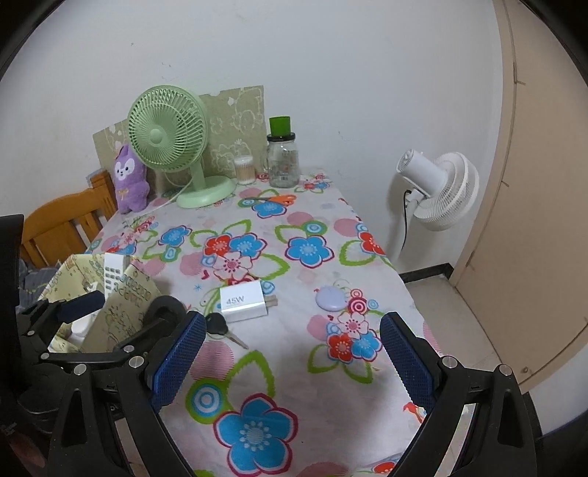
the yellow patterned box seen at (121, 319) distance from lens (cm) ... 19.5
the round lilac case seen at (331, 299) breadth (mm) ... 41
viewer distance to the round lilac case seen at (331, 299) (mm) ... 290
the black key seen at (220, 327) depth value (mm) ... 265
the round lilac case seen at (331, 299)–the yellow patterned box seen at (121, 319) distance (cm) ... 26.4
